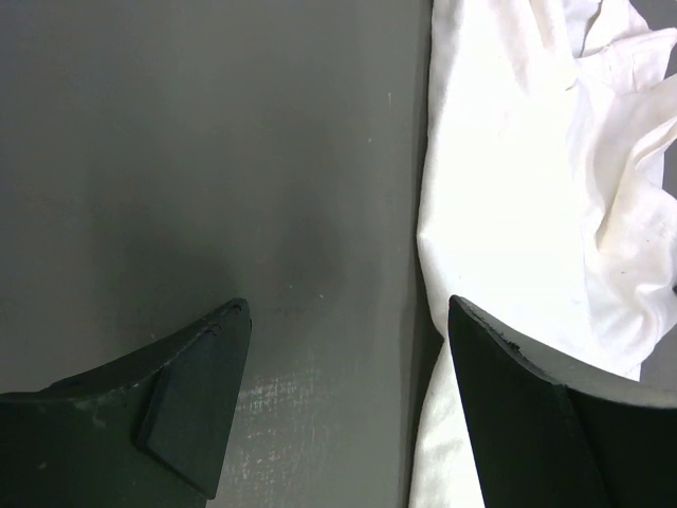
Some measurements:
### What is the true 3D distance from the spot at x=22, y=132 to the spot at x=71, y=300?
around 0.049 meters

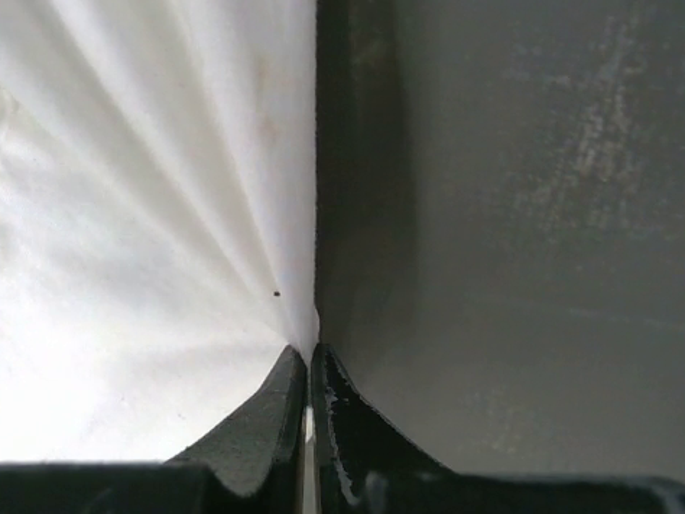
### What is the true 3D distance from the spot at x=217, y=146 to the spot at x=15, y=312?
around 0.092 meters

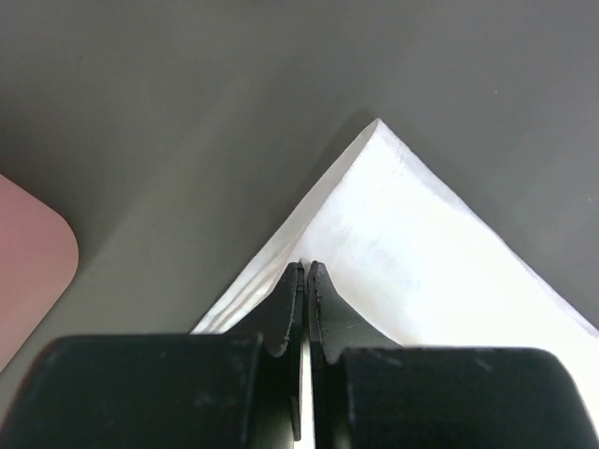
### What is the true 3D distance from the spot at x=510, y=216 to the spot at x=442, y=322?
around 0.069 meters

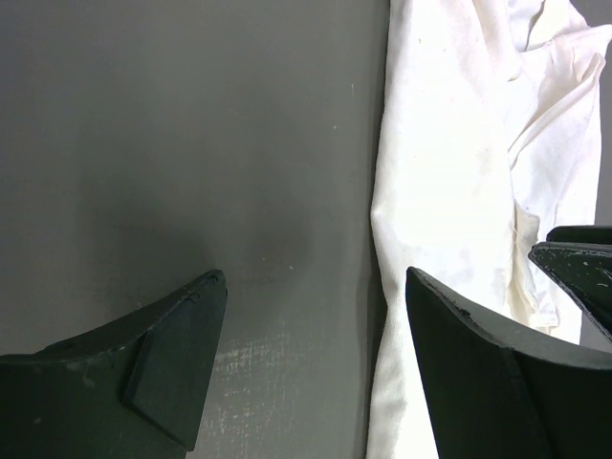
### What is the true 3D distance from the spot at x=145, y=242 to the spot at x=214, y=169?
around 0.039 meters

